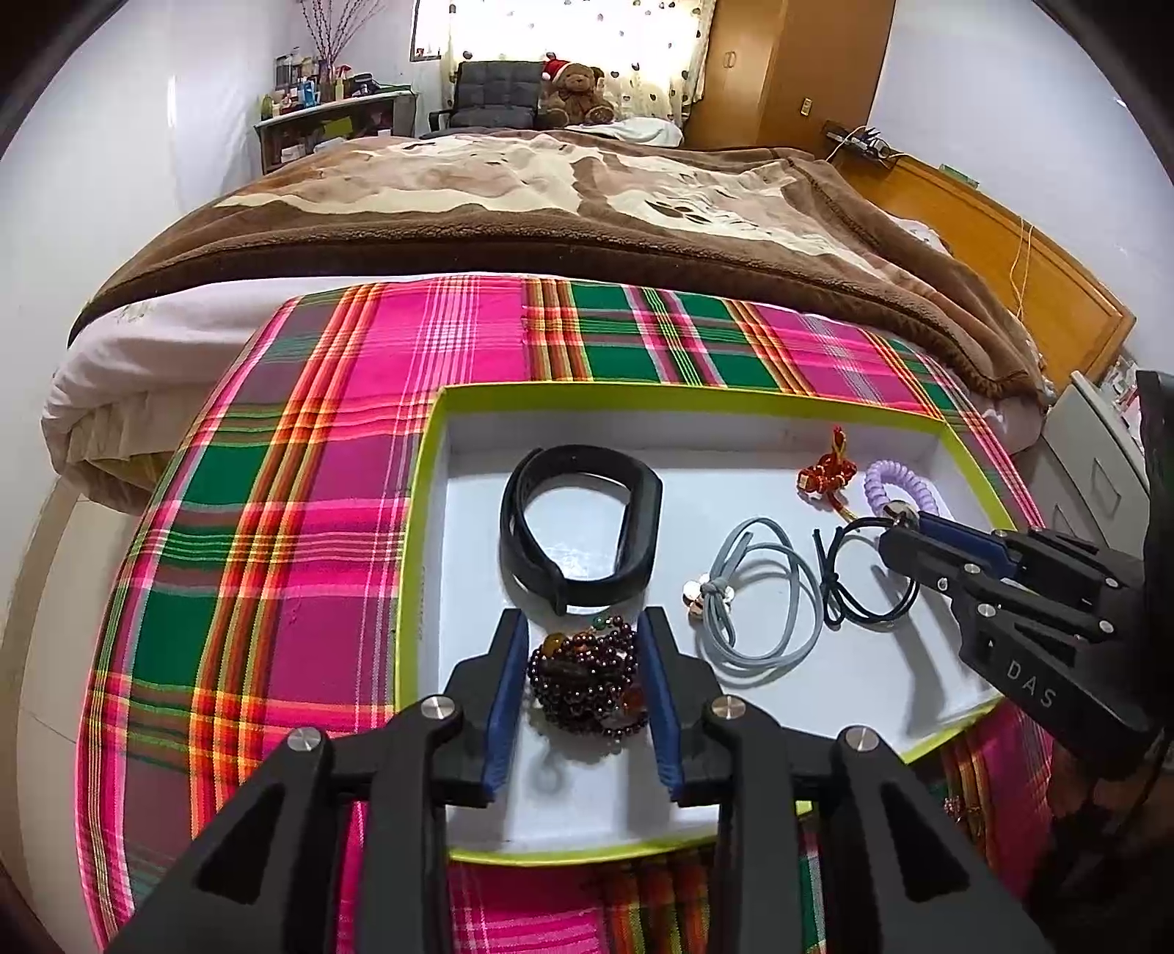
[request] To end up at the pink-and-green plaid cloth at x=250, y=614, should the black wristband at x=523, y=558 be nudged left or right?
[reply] left
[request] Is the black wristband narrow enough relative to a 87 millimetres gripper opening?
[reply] yes
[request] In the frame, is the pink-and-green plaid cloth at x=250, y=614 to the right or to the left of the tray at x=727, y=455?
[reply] left
